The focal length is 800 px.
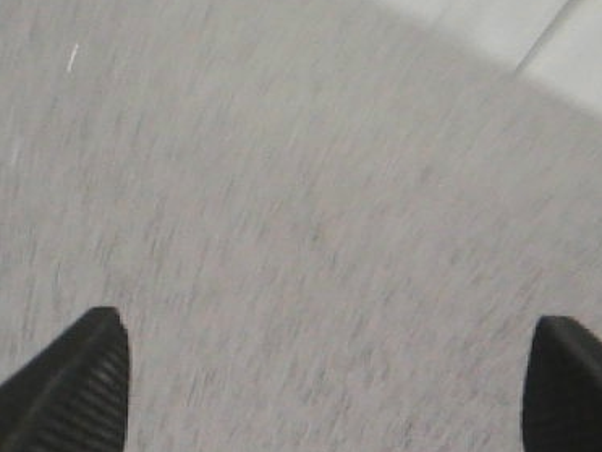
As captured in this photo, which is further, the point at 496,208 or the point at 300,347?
the point at 496,208

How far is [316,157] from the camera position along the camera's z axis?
0.387m

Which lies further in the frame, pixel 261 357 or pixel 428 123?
pixel 428 123

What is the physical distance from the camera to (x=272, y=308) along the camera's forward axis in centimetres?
31.4

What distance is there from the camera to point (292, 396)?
0.292 m

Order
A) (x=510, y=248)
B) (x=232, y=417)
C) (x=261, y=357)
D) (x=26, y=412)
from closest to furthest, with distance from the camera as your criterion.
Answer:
(x=26, y=412) < (x=232, y=417) < (x=261, y=357) < (x=510, y=248)

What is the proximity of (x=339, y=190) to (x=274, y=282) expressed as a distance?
7.4 centimetres

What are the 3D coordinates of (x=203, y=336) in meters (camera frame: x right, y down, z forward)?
(-0.034, 0.038, 0.291)

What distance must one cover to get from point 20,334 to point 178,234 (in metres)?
0.074

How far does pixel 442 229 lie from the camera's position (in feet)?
1.309

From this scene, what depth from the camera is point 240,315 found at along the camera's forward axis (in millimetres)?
304

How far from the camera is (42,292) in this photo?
0.273m

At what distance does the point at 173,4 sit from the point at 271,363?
0.686 feet

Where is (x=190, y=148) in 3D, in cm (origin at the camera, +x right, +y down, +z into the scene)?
(-4.8, -3.4, 34.9)

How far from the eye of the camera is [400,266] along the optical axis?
0.366m

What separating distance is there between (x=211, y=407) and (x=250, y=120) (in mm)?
153

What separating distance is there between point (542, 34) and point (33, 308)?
1.343 ft

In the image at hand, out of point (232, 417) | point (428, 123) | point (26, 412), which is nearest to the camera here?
point (26, 412)

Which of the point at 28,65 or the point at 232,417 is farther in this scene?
the point at 28,65

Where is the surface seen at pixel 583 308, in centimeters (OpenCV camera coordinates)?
(14.5, 4.2, 41.3)

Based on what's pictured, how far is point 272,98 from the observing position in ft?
1.318

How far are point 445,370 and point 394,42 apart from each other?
23.9 cm

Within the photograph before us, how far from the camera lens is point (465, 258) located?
0.392 metres
